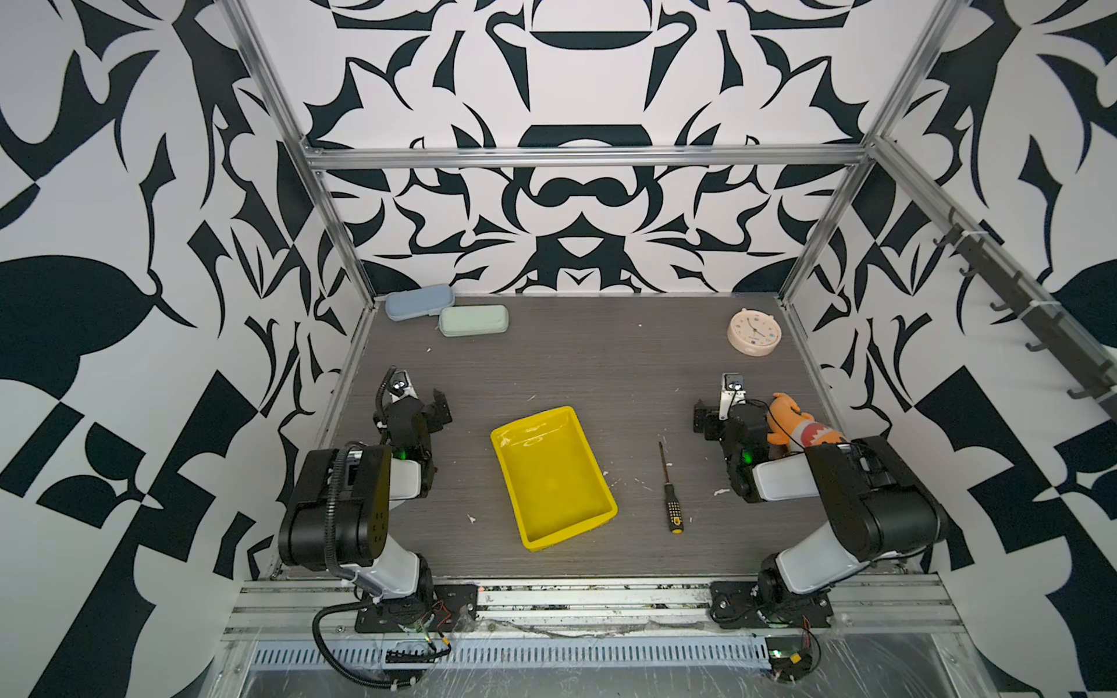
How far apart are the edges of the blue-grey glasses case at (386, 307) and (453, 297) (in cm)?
17.8
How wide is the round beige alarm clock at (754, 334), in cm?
13.6
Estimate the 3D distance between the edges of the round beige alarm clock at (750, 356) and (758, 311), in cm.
13.2
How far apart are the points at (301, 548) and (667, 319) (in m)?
0.96
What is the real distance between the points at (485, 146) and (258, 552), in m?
0.92
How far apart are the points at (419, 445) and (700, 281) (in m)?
0.89
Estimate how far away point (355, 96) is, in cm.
86.9
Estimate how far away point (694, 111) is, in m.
0.89
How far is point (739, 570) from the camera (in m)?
0.79
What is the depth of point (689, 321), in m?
1.18
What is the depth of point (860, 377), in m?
0.98
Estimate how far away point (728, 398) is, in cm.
83.4
